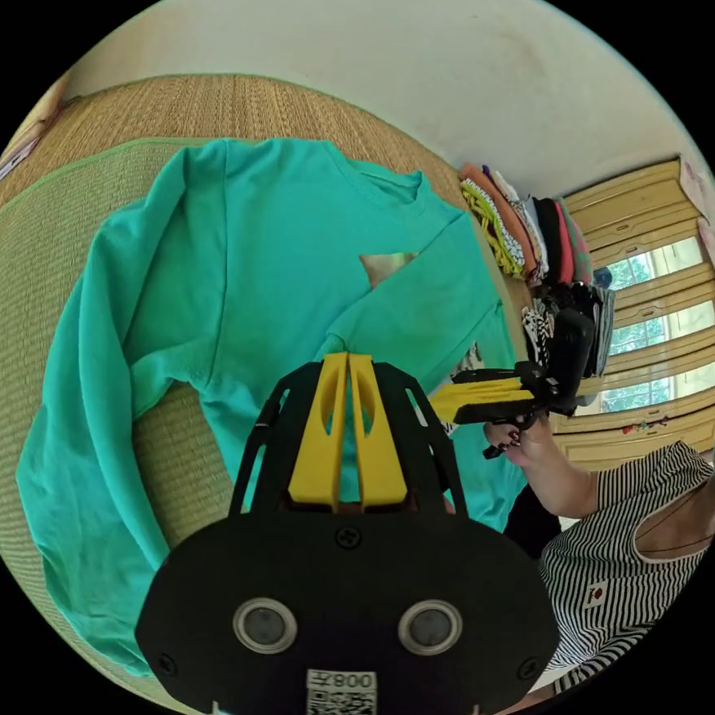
[INFO] further back: point <277, 303> or point <175, 432>: point <277, 303>
[INFO] further back: point <328, 369> or point <245, 285>: point <245, 285>
[INFO] further back: point <338, 284> or point <395, 202>: point <395, 202>
[INFO] depth of point <219, 178> (cm): 16
[INFO] point <328, 369>–point <175, 432> distance (cm): 13
